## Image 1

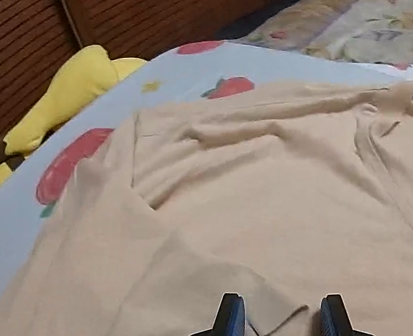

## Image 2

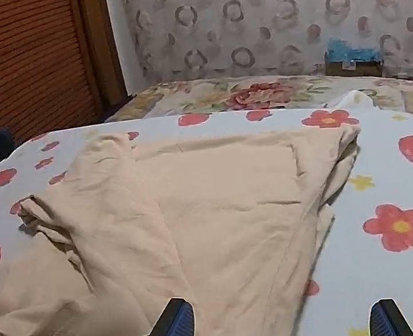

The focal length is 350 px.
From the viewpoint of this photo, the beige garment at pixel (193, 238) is 27.8 cm away.
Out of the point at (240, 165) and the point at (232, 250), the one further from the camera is the point at (240, 165).
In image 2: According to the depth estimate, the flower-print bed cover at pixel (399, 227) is 25.2 cm from the camera.
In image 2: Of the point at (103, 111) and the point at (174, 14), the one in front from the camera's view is the point at (103, 111).
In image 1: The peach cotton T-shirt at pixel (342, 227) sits 13.8 cm from the camera.
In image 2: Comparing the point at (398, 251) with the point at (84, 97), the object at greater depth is the point at (84, 97).
